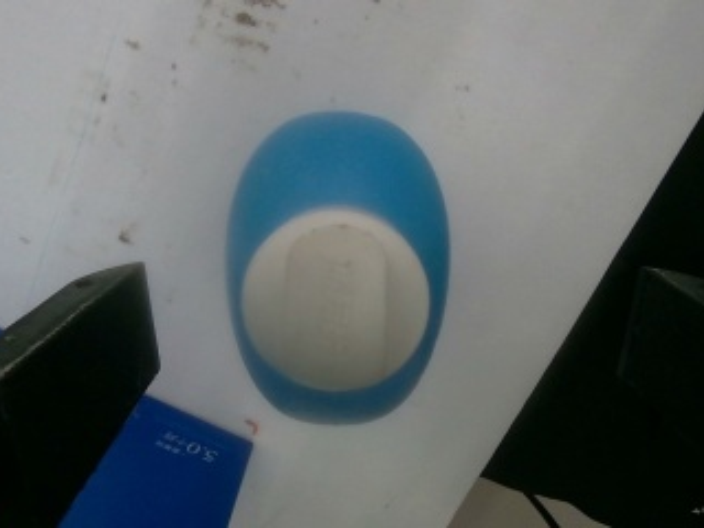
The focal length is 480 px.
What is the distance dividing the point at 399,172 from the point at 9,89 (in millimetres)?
212

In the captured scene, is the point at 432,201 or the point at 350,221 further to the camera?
the point at 432,201

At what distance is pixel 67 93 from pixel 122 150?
40 millimetres

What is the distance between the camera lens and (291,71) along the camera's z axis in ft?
0.813

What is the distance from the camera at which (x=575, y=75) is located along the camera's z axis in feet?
0.825

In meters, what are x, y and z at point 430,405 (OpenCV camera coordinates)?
(0.047, 0.086, 0.292)

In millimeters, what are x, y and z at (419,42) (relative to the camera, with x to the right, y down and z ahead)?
(34, -114, 246)

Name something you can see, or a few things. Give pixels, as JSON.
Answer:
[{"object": "bottle", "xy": [335, 155]}]

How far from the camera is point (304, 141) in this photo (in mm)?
251

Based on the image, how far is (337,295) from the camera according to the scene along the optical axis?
0.084m

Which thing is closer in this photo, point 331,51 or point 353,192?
point 353,192

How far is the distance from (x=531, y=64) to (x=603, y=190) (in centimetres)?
7.9

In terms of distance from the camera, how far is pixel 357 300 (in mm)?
85

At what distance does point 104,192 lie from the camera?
25.9 cm

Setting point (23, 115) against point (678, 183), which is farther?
point (678, 183)

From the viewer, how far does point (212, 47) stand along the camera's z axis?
0.802 feet

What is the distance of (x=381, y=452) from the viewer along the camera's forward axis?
0.298m

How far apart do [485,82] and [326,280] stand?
8.15 inches
